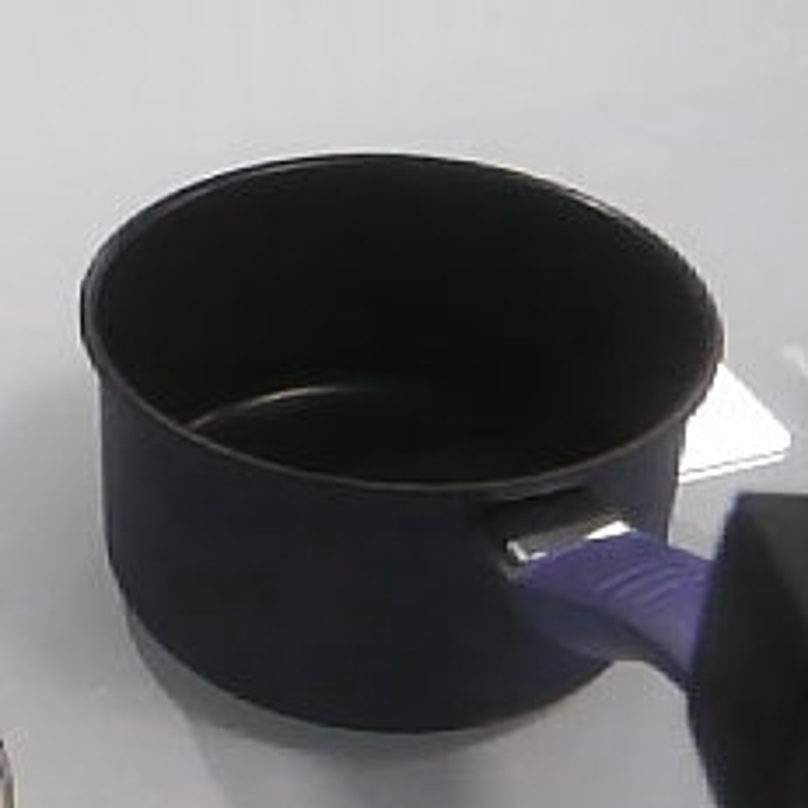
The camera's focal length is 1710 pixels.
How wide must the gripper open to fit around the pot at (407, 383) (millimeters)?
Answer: 144
